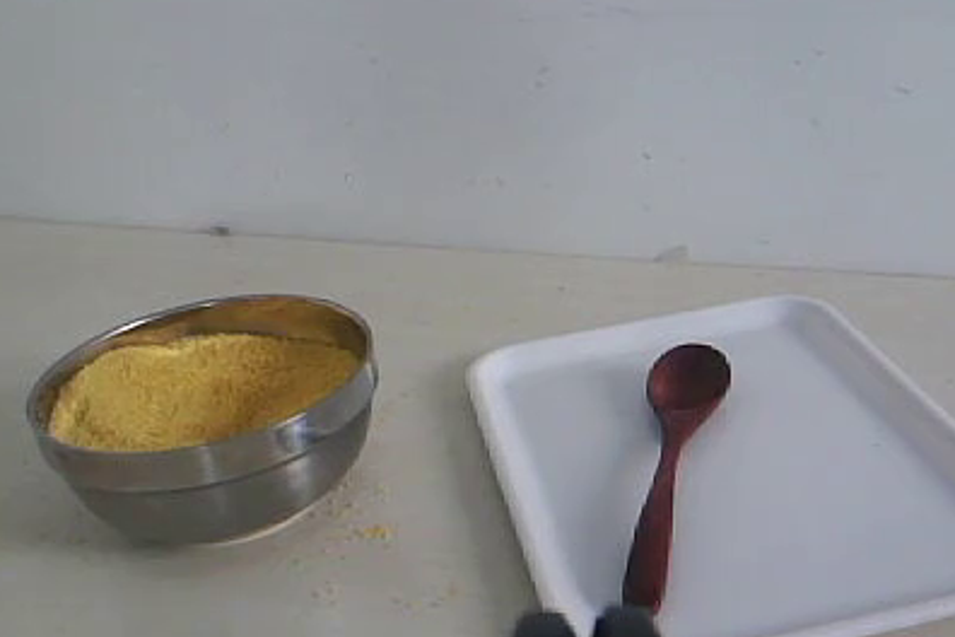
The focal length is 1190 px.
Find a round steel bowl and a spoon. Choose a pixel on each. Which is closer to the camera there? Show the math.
Round steel bowl: at (235, 488), depth ≈ 45.8 cm
Spoon: at (688, 377), depth ≈ 56.2 cm
Compare the depths: 45.8 < 56.2
Closer: round steel bowl
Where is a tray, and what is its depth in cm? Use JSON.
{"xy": [845, 512], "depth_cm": 48.2}
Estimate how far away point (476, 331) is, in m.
0.66
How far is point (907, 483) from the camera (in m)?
0.50
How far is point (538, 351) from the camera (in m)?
0.61
